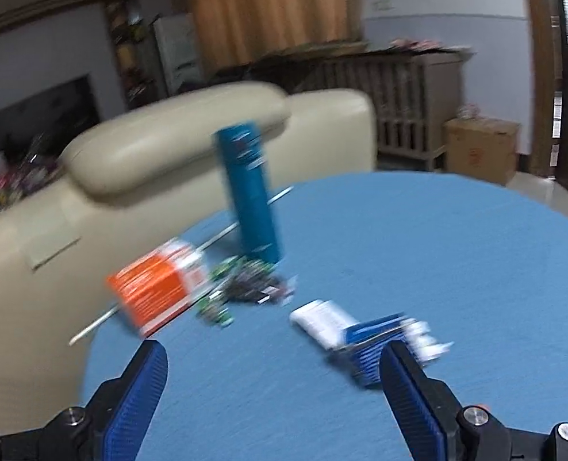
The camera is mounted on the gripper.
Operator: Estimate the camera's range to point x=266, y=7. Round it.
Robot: Close to 311 cm.
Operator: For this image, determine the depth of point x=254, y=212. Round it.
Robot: Point x=254, y=212 sits about 52 cm away.
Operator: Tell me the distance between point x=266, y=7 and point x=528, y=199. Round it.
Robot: Just about 341 cm.
